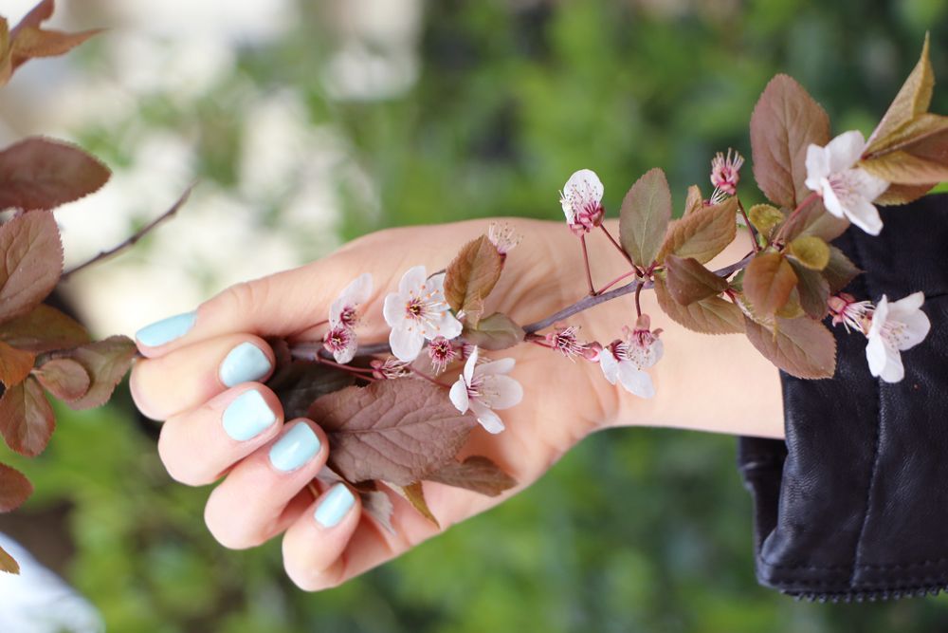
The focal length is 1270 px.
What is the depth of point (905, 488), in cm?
34.1
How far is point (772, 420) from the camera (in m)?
0.374
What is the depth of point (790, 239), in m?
0.290
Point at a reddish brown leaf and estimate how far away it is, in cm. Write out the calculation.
Location: (391, 431)
Edges: (308, 416), (469, 431)
Span in the image = sqrt((469 - 308)^2 + (431 - 416)^2) = 162 px
Actual span ≈ 4.2 cm
Depth = focal length * actual span / span in the image = 1270 * 4.2 / 162 = 32.9 cm
